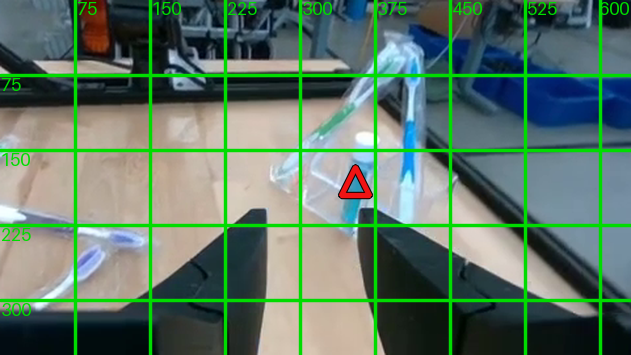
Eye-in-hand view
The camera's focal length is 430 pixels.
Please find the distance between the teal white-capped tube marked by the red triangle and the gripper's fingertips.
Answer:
about 0.301 m
